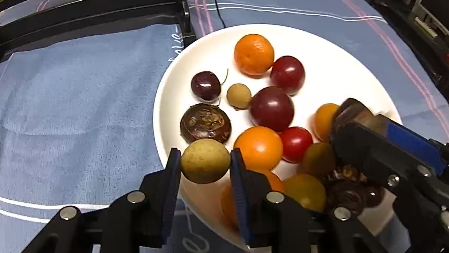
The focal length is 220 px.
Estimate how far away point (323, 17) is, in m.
0.352
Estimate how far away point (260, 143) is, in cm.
14.8
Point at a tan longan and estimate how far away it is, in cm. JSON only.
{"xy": [205, 161], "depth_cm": 11.0}
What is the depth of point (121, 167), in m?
0.174
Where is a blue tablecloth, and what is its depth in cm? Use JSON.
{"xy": [62, 97], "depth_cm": 22.0}
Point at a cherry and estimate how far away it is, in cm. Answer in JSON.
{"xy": [206, 85], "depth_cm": 20.0}
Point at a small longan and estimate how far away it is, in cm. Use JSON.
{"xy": [238, 96], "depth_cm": 20.2}
